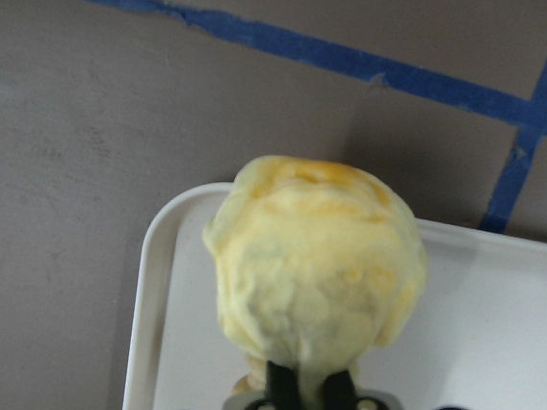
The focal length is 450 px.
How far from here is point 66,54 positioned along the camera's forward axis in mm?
175

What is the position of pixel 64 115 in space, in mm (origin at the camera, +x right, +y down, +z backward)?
(-84, -36, -180)

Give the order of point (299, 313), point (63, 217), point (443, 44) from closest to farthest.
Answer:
1. point (299, 313)
2. point (443, 44)
3. point (63, 217)

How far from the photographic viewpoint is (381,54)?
16.7 cm

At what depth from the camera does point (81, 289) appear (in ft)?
0.638

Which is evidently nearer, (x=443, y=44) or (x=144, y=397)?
(x=443, y=44)

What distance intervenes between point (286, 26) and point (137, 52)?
2.29 inches

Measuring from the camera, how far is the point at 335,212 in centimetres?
13.5

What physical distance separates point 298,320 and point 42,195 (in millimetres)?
124

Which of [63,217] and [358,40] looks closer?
[358,40]

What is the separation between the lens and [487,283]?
178 millimetres

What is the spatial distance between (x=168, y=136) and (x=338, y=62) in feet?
0.236

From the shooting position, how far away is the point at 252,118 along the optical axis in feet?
0.574

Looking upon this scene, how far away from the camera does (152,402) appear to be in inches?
7.88

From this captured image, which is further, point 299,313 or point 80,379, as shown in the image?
point 80,379

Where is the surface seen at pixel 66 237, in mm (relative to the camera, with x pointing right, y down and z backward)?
(-88, 14, -190)

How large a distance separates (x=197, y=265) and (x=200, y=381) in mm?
54

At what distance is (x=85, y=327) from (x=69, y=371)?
0.024 meters

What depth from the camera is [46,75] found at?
6.99 inches

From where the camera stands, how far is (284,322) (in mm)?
132

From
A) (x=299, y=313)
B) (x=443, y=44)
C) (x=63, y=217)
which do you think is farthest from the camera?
(x=63, y=217)

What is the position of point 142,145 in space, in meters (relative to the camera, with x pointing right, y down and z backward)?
(-0.053, -0.024, -0.180)
